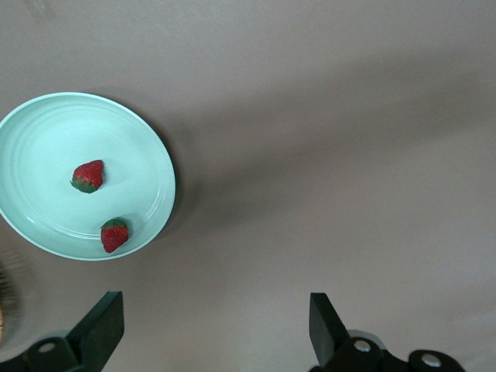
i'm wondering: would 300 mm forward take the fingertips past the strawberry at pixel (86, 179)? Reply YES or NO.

YES

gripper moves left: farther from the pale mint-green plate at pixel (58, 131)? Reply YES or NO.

NO

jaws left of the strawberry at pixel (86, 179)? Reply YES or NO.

NO

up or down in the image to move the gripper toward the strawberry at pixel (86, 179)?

up

